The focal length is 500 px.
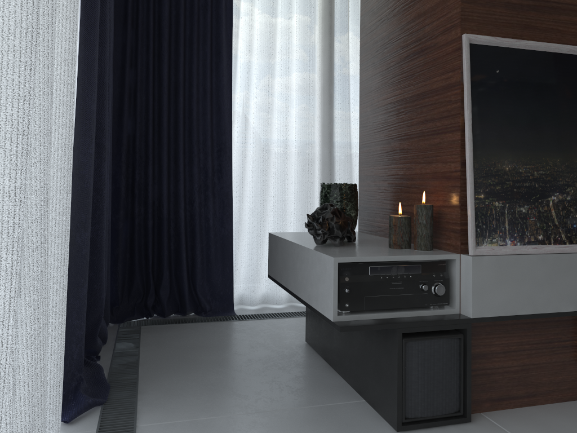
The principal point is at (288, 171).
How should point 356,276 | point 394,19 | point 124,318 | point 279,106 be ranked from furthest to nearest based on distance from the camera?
point 279,106, point 124,318, point 394,19, point 356,276

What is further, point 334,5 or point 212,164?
point 334,5

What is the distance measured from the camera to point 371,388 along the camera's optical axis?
1.61m

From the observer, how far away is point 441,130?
1691 mm

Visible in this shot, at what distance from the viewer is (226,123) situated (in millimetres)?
2809

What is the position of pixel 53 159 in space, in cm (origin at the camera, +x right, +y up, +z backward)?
(-59, 3, -124)

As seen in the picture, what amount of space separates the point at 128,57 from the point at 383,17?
53.5 inches

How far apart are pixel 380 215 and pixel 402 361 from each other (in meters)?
0.77

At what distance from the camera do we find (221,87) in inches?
110

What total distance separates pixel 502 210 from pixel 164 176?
172 centimetres

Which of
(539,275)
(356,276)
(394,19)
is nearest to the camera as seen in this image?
(356,276)

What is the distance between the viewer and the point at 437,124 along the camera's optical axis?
172cm

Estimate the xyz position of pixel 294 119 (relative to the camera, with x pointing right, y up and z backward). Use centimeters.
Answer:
(4, 32, -306)

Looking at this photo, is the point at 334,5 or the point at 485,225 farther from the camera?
the point at 334,5

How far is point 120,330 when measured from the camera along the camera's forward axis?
7.94 ft

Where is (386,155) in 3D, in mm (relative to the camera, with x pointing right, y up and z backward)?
(410, 67, -2076)

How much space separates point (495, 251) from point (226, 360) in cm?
114

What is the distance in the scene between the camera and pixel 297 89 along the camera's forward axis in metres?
3.07

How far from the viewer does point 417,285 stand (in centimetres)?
154

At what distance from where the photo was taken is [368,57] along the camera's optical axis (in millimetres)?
2275

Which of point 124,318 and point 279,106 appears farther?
point 279,106

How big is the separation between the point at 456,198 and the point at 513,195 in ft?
0.60

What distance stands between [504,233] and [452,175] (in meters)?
0.24
